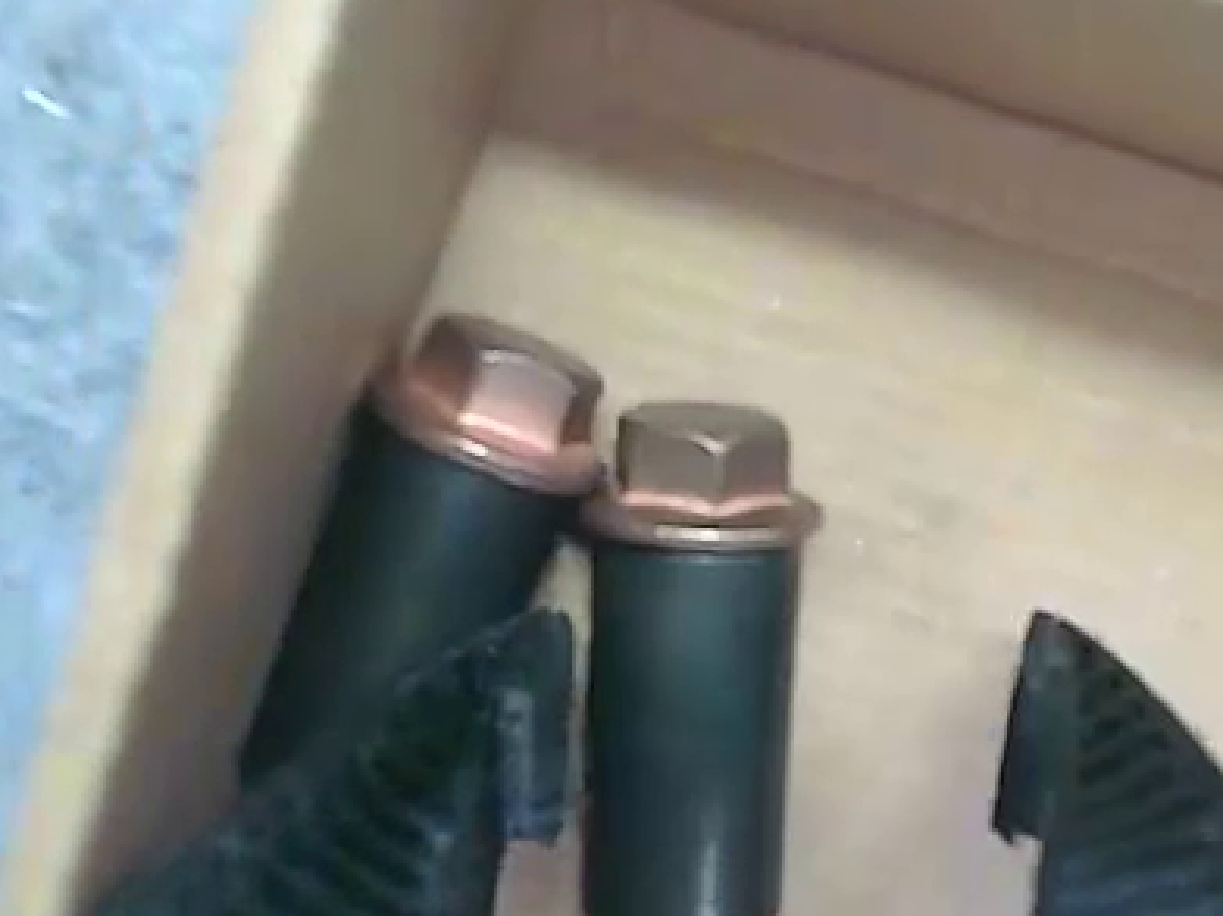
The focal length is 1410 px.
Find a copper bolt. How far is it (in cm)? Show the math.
Location: (489, 392)
Opposite edges: (406, 360), (588, 435)
Size in the image = sqrt((588 - 406)^2 + (435 - 360)^2) = 197 px
True size ≈ 1.6 cm
Distance from the camera = focal length * true size / size in the image = 1410 * 1.6 / 197 = 11.5 cm
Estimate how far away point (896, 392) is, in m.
0.134
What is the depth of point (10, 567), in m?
0.134
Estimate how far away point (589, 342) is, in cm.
13.2
